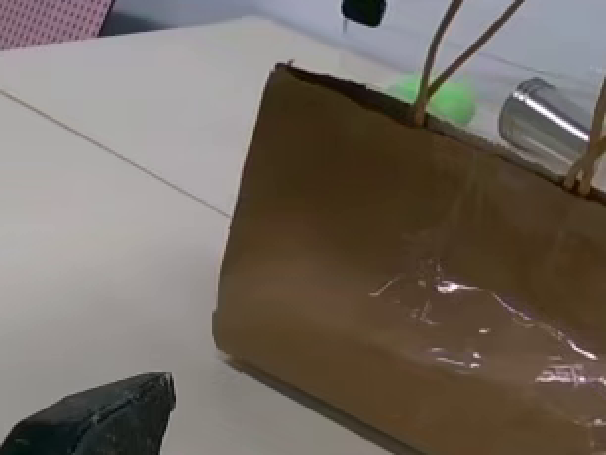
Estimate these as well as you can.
Please report the distance between the lens and the spot at pixel column 494, row 299. Give it in m. 0.313m
nearer the camera? the spot at pixel column 107, row 404 or the silver can at column 547, row 127 the spot at pixel column 107, row 404
Estimate the distance between the camera and the spot at pixel column 327, row 186. Give it in m. 0.340m
